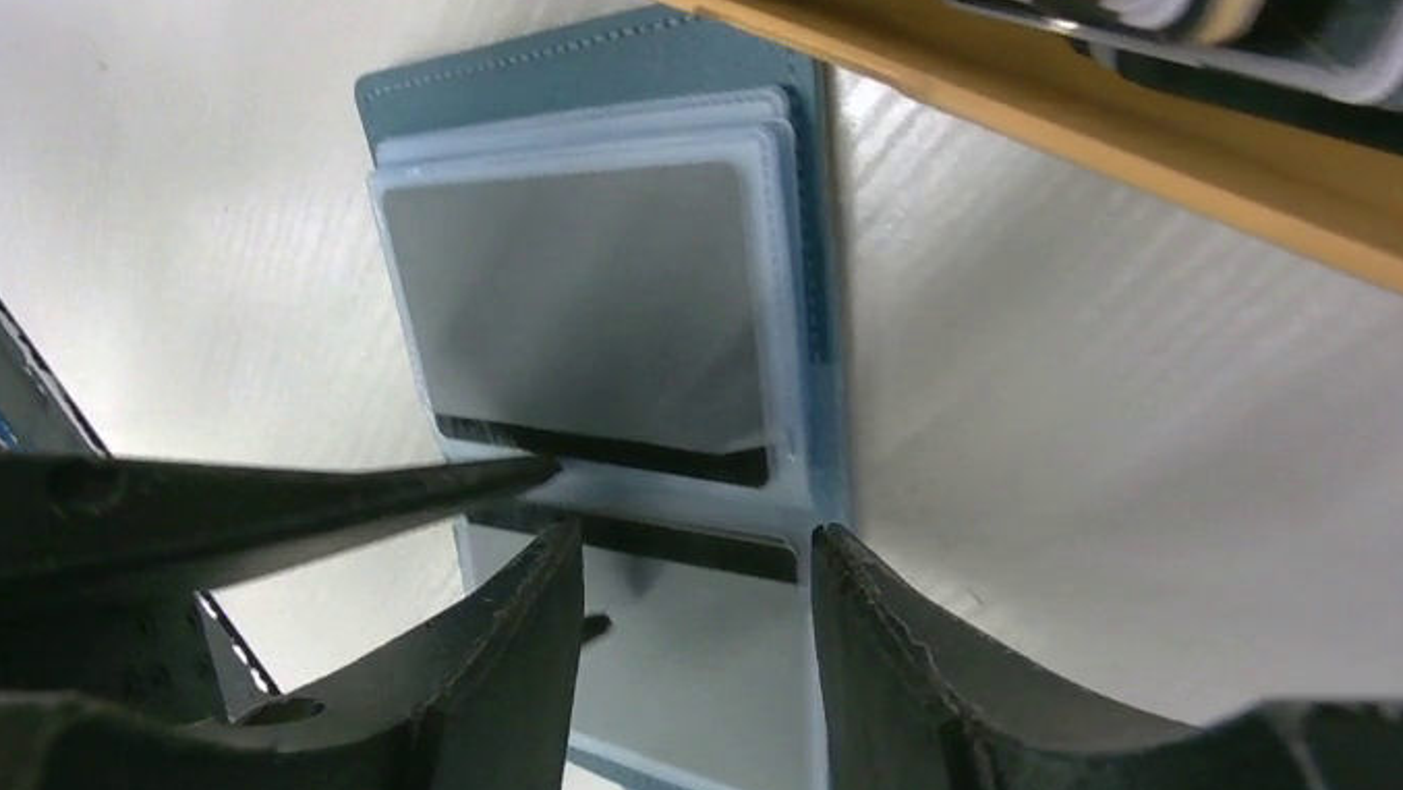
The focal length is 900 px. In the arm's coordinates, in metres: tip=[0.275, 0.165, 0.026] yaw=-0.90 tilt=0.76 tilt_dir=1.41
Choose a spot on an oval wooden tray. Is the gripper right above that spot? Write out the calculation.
Oval wooden tray: at (1178, 166)
Spot straight below the gripper: (730, 514)
Error right in the image ≈ 0.065 m
Error up in the image ≈ 0.062 m
Image right, in the arm's axes = (cos(yaw), sin(yaw)) = (cos(-0.90), sin(-0.90)) = (0.622, -0.783)
Image up, in the arm's axes = (-sin(yaw), cos(yaw)) = (0.783, 0.622)
Move = error right × image right + error up × image up = 0.065 × (0.622, -0.783) + 0.062 × (0.783, 0.622) = (0.089, -0.012) m
New position = tip + move = (0.275, 0.165) + (0.089, -0.012) = (0.364, 0.153) m
Distance to move = √(0.089² + (-0.012)²) = 0.090 m
Lined up (within 0.02 m)? 0.090 ≥ 0.02, so no
